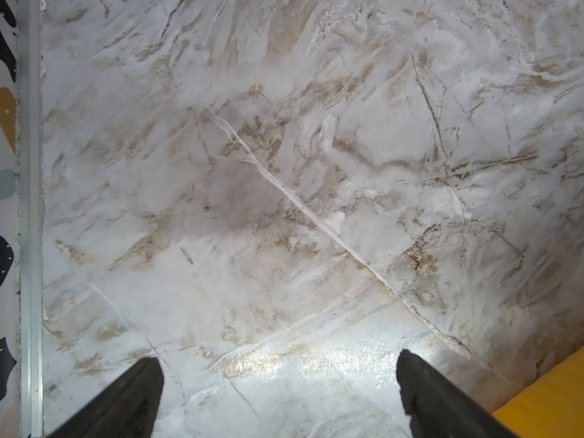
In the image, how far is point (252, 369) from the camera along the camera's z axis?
207mm

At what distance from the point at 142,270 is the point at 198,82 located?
15.9cm

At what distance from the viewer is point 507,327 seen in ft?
0.731

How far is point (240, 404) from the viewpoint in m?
0.205

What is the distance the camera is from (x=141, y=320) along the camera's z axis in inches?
7.98

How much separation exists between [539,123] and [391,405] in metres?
0.265

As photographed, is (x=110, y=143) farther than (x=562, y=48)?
No

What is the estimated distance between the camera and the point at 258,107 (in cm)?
21.5

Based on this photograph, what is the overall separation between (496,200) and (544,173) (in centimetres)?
4.9

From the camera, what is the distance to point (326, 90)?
219 millimetres

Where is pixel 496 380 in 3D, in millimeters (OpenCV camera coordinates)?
(179, 133, 220)

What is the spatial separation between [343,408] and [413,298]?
0.108 meters

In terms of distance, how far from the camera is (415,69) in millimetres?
225

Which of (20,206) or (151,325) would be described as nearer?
(151,325)

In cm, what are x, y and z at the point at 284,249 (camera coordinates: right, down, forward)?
(-0.7, 2.5, 21.2)

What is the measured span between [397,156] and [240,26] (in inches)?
6.74

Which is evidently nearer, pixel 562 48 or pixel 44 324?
pixel 44 324

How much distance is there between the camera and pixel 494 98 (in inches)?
9.02

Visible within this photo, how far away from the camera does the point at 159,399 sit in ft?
0.290

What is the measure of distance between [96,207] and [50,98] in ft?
0.312

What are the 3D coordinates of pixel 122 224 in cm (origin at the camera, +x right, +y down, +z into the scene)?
(-14.6, 0.5, 20.5)
